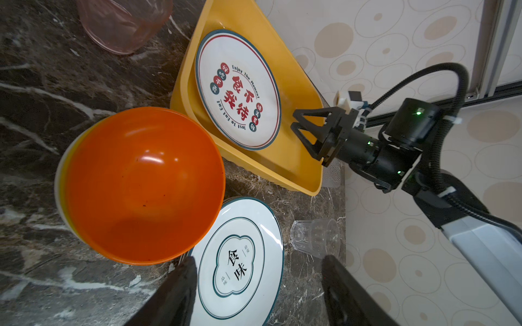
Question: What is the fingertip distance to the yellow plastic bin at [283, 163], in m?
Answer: Close to 0.350 m.

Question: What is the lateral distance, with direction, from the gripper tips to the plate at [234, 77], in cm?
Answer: I'd say 3.8 cm to the left.

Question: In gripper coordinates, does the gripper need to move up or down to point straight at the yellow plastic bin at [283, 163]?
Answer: Go down.

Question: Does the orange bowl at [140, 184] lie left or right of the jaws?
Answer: I'm going with left.

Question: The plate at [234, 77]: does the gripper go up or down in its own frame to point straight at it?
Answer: Move up.

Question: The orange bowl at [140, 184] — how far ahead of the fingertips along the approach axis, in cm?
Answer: Roughly 8.8 cm ahead of the tips.

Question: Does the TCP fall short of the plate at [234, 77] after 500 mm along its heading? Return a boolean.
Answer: false

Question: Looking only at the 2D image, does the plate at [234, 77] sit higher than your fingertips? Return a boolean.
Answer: True.

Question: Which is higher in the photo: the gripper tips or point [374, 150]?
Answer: Point [374, 150] is higher in the photo.

